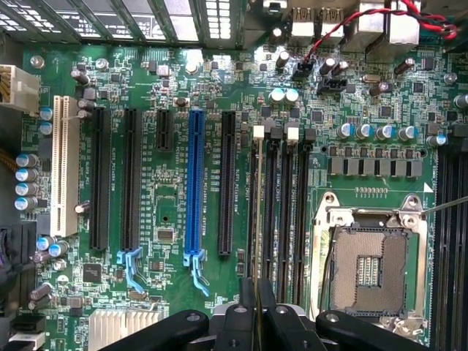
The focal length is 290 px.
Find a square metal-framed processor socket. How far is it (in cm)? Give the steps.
Position in the image: (368, 270)
Edge pixels: (316, 253), (426, 256)
Size in pixels = √((426 - 316)² + (256 - 253)²) = 110 px
Real size ≈ 7.5 cm
Distance = focal length · real size / size in pixels = 290 · 7.5 / 110 = 19.8 cm
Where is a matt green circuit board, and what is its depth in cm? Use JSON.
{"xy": [167, 198], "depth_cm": 19.0}
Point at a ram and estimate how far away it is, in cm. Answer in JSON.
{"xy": [257, 219], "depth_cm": 18.7}
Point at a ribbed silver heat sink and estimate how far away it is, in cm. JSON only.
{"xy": [125, 322], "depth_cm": 18.5}
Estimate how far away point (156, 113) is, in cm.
18.9
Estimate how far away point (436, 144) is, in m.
0.186
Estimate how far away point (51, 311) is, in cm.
18.9
